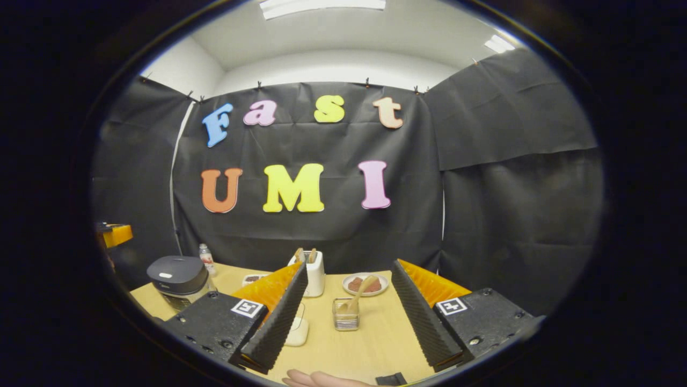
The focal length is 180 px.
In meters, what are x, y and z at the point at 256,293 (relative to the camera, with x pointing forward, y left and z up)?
(0.084, 0.057, -0.070)

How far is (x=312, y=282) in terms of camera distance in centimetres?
57.8

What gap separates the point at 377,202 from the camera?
97.0 centimetres

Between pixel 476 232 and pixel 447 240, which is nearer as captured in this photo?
pixel 476 232

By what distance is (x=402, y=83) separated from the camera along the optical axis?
3.700 feet

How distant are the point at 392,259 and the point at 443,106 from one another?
48.59 inches

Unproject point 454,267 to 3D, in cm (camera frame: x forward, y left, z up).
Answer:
(84.7, -69.2, -49.7)

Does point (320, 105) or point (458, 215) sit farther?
point (320, 105)

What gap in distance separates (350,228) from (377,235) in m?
0.162

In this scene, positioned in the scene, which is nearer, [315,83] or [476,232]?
[476,232]

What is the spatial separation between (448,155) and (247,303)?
1.199m

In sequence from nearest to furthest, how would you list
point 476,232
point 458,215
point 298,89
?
1. point 476,232
2. point 458,215
3. point 298,89

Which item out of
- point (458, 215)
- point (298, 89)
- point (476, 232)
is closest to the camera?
point (476, 232)

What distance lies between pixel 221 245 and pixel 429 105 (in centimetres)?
184.3

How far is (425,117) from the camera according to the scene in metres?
1.061

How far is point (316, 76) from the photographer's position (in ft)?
3.521

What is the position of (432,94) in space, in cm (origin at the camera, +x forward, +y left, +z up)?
(98.8, -69.0, 91.9)

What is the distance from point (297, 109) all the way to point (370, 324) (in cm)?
133.7

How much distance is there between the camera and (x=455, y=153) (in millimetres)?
886

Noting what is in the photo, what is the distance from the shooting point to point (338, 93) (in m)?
1.048

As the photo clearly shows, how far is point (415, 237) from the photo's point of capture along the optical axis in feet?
3.221

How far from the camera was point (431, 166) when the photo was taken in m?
1.035

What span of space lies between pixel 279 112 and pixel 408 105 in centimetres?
94.1
